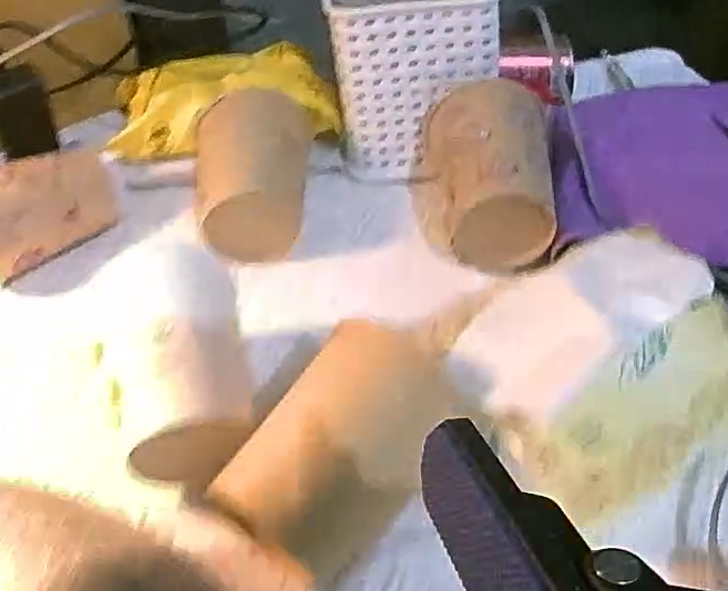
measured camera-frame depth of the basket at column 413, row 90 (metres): 0.400
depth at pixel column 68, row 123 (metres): 0.459
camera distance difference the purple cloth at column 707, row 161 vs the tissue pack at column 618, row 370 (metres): 0.128
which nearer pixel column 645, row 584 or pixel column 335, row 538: pixel column 645, row 584
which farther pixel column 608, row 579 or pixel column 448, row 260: pixel column 448, row 260
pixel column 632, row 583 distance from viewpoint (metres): 0.074
